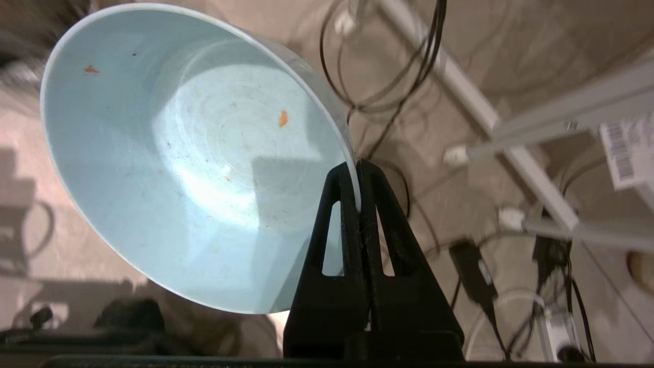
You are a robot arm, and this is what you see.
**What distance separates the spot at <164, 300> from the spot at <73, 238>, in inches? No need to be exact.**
9 in

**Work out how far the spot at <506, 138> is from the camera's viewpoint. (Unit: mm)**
475 mm

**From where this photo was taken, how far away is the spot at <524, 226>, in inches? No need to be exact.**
25 in

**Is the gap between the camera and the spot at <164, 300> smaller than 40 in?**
yes

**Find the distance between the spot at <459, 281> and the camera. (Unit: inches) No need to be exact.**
26 in

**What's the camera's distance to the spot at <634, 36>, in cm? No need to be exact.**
69 cm

